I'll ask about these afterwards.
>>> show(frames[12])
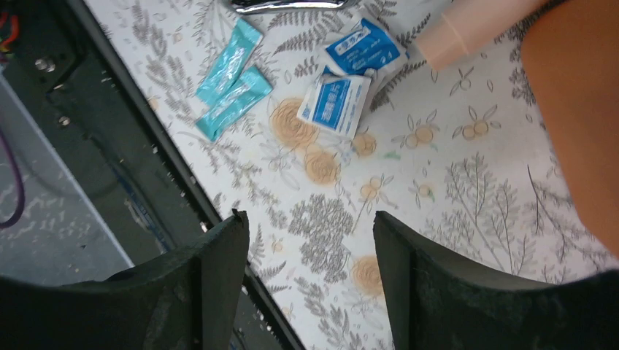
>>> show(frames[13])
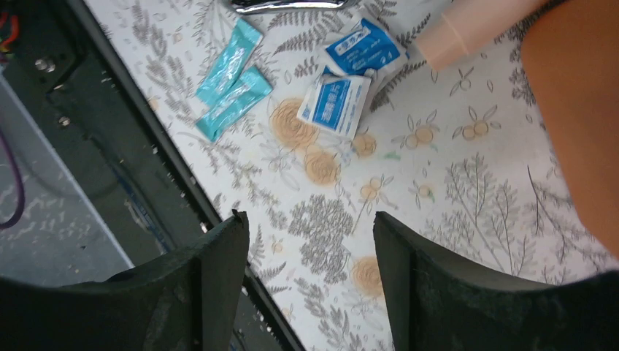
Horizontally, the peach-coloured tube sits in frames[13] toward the right.
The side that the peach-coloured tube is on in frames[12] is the right.
